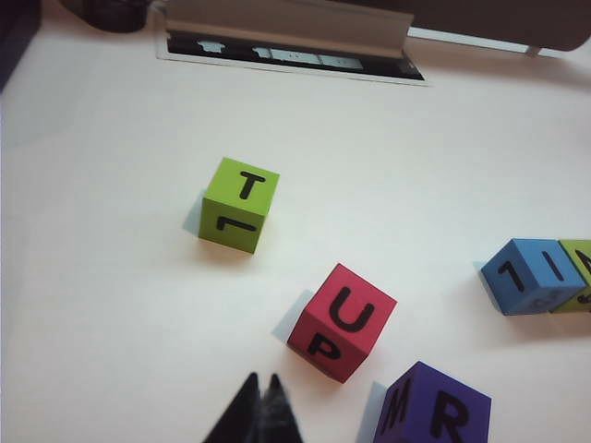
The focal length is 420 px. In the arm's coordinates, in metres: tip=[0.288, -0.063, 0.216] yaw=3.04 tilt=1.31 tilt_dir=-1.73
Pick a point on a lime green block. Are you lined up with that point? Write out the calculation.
Lime green block: pixel (241, 189)
Spot straight below the gripper: below the image
Error right in the image ~ -0.018 m
Error up in the image ~ 0.212 m
Image right, in the arm's axes = (cos(yaw), sin(yaw)) = (cos(3.04), sin(3.04)) = (-0.995, 0.101)
Image up, in the arm's axes = (-sin(yaw), cos(yaw)) = (-0.101, -0.995)
Move = error right * image right + error up * image up = -0.018 * (-0.995, 0.101) + 0.212 * (-0.101, -0.995) = (-0.004, -0.213) m
Goal = tip + move = (0.288, -0.063) + (-0.004, -0.213) = (0.284, -0.276) m
Length of the move = sqrt((-0.004)**2 + (-0.213)**2) = 0.213 m
Lined up (within 0.02 m)? 0.213 >= 0.02, so no
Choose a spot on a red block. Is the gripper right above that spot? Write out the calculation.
Red block: pixel (339, 325)
Spot straight below the gripper: below the image
Error right in the image ~ 0.059 m
Error up in the image ~ 0.108 m
Image right, in the arm's axes = (cos(yaw), sin(yaw)) = (cos(3.04), sin(3.04)) = (-0.995, 0.101)
Image up, in the arm's axes = (-sin(yaw), cos(yaw)) = (-0.101, -0.995)
Move = error right * image right + error up * image up = 0.059 * (-0.995, 0.101) + 0.108 * (-0.101, -0.995) = (-0.070, -0.102) m
Goal = tip + move = (0.288, -0.063) + (-0.070, -0.102) = (0.218, -0.165) m
Length of the move = sqrt((-0.070)**2 + (-0.102)**2) = 0.124 m
Lined up (within 0.02 m)? 0.124 >= 0.02, so no
